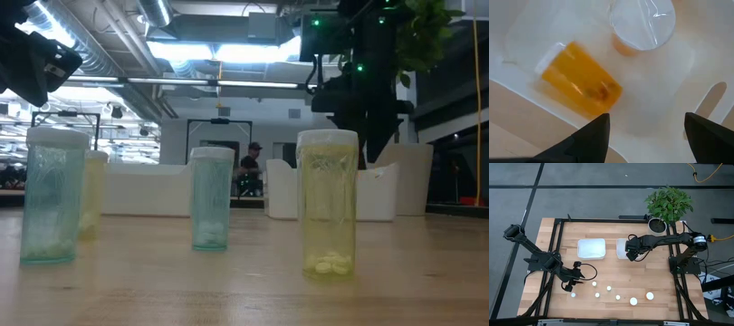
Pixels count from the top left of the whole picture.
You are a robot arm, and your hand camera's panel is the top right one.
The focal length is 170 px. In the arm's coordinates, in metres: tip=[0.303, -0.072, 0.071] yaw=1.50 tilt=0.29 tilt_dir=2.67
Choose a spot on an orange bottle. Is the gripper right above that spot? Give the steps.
Orange bottle: pixel (579, 84)
Spot straight below the gripper: (633, 102)
Gap right in the image ≈ -0.058 m
Gap up in the image ≈ 0.020 m
Image right, in the arm's axes = (cos(yaw), sin(yaw)) = (cos(1.50), sin(1.50)) = (0.071, 0.997)
Image up, in the arm's axes = (-sin(yaw), cos(yaw)) = (-0.997, 0.071)
Move = gap right · image right + gap up · image up = -0.058 · (0.071, 0.997) + 0.020 · (-0.997, 0.071) = (-0.024, -0.056) m
Goal = tip + move = (0.303, -0.072) + (-0.024, -0.056) = (0.279, -0.128) m
Distance to move = √((-0.024)² + (-0.056)²) = 0.061 m
Lined up (within 0.02 m)? 0.061 ≥ 0.02, so no
